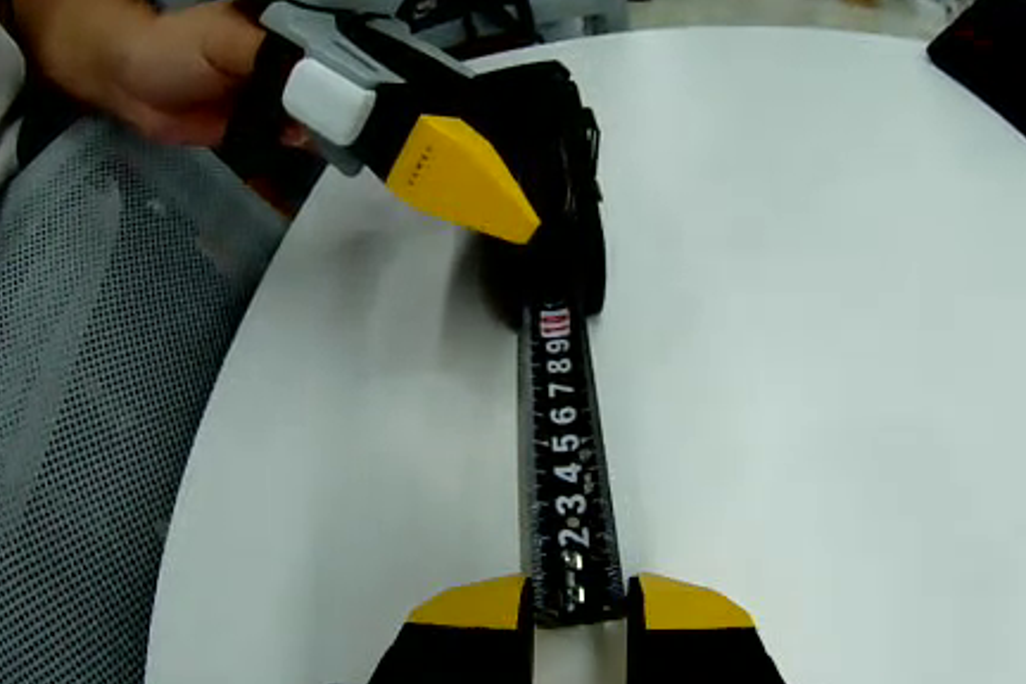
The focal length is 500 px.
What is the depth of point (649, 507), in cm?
14.7
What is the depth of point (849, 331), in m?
0.180
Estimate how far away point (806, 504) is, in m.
0.139
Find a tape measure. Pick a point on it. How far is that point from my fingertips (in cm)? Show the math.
Where the fingertips would meet: at (596, 557), depth ≈ 12.5 cm
Tape measure: at (571, 564), depth ≈ 11.6 cm
Ahead = object depth - fingertip depth = 11.6 - 12.5 = -0.9 cm
Right of the fingertips ≈ -0.7 cm
Down from the fingertips ≈ -0.3 cm
Straight-line distance = √(ahead² + right² + down²) = √((-0.9)² + (-0.7)² + (-0.3)²) = 1.2 cm
